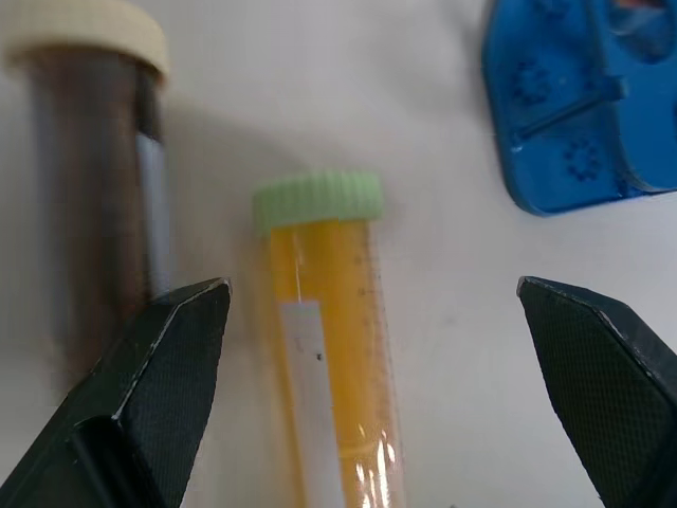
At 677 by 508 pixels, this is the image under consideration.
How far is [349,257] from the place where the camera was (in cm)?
11.1

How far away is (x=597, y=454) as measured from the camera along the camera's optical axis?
0.07m

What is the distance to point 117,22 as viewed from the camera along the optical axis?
3.40 inches

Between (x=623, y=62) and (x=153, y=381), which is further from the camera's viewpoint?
(x=623, y=62)

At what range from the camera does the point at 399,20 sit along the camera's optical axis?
147 mm

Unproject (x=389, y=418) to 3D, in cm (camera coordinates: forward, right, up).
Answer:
(12.3, 1.5, -4.8)

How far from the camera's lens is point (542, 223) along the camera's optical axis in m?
0.17

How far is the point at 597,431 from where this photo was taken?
0.235 feet

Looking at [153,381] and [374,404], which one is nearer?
[153,381]

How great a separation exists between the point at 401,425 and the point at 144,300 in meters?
0.09

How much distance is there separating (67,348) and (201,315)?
2.9cm

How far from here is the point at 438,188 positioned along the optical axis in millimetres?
149

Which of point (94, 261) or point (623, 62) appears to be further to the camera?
point (623, 62)

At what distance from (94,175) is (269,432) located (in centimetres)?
8.3

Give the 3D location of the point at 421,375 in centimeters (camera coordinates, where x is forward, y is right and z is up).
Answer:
(14.0, 2.8, -4.0)

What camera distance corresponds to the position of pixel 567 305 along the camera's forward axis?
0.264 ft

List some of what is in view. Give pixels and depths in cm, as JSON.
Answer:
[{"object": "yellow tube", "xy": [333, 348], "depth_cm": 11.0}, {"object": "dark tube", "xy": [101, 201], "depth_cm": 8.5}]
